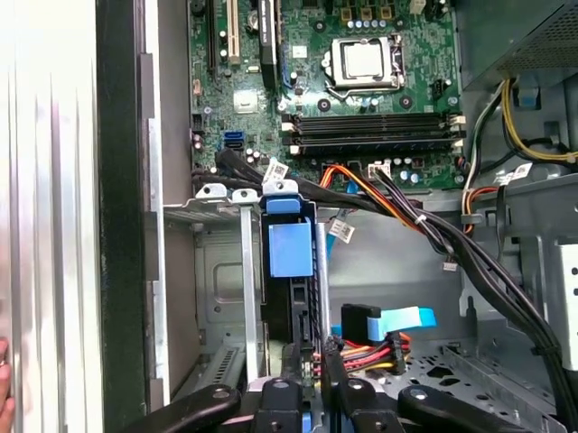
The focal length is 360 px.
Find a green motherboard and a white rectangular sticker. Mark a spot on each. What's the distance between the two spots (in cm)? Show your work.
Green motherboard: at (231, 98), depth ≈ 32.2 cm
White rectangular sticker: at (341, 230), depth ≈ 28.3 cm
Gap in the image plane ≈ 15.1 cm
Depth gap = 32.2 − 28.3 = 3.9 cm
Distance = √(gap in the image plane² + depth gap²) = √(15.1² + 3.9²) = 15.6 cm
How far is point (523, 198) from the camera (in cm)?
24.5
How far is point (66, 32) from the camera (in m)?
0.342
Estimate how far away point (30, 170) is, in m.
0.334
